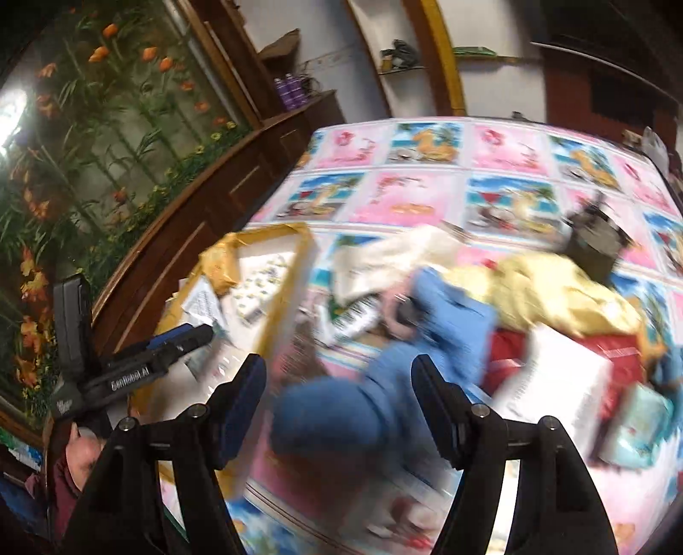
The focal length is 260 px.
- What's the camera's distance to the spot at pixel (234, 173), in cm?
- approximately 107.3 cm
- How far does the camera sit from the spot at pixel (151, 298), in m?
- approximately 0.828 m
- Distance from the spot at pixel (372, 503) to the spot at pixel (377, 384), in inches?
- approximately 3.8 in
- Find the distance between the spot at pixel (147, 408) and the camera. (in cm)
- approximately 24.2 cm
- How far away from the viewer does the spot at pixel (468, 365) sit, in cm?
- approximately 14.4 cm
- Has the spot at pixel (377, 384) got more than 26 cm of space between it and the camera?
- nope
